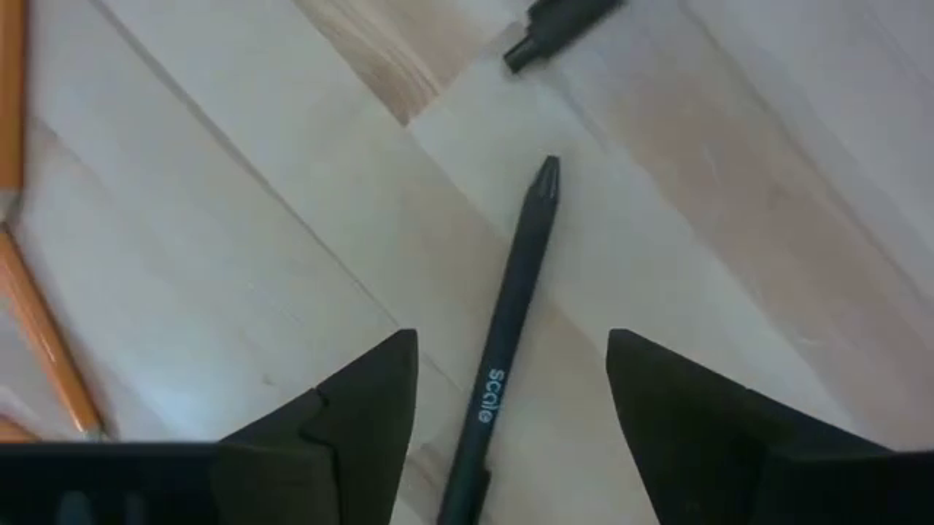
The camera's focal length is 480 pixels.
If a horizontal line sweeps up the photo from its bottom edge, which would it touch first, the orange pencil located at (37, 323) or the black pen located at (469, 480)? The black pen.
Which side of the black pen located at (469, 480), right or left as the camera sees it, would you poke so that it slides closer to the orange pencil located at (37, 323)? Right.
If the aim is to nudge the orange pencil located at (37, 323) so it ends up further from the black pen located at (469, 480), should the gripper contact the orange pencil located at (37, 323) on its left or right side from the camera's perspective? Right.
